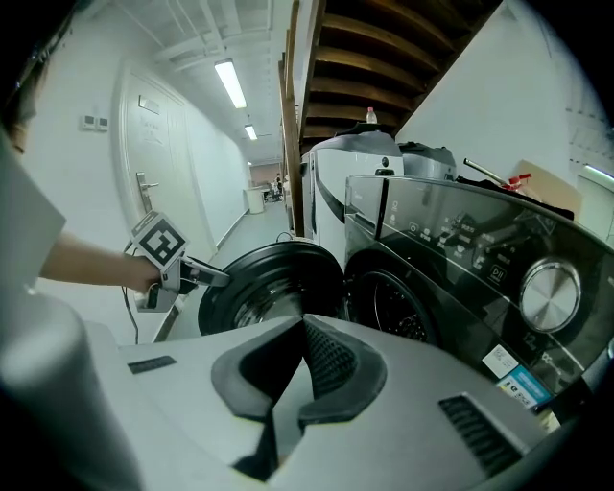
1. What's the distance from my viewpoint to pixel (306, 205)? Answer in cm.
Approx. 112.8 cm
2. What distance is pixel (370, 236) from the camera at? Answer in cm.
Approx. 32.9 cm
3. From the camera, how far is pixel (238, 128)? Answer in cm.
Approx. 314.4 cm
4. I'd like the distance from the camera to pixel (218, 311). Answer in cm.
Approx. 27.2 cm
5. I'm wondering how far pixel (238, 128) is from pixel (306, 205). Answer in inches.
Approx. 154.9 in
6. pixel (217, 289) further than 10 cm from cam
Yes
